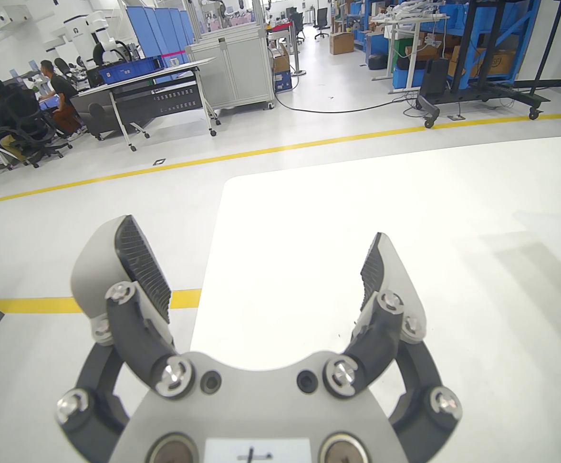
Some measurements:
Please compare the spot at (203, 26) and the spot at (244, 257) and say which is nearer to the camera. Reply in plain English. -> The spot at (244, 257) is nearer.
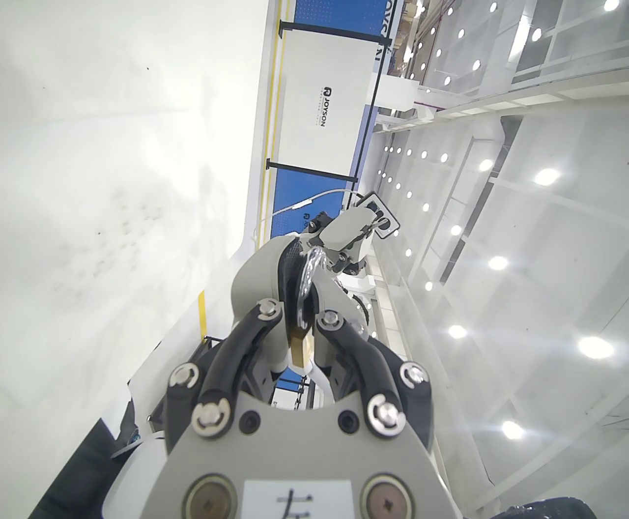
Please compare the spot at (473, 465) and the spot at (537, 431) and say which is nearer to the camera. Reply in plain English. -> The spot at (537, 431) is nearer.
